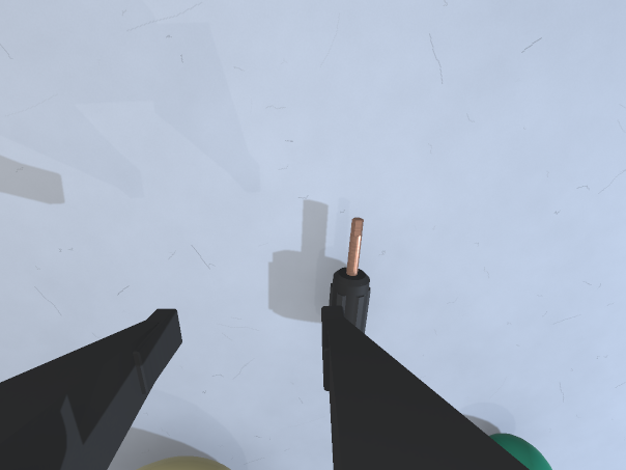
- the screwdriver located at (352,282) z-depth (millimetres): 176
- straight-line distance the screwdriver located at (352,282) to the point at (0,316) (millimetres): 247
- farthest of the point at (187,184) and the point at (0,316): point at (0,316)
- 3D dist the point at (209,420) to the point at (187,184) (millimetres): 202
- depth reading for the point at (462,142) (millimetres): 171
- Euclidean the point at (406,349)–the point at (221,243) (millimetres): 163
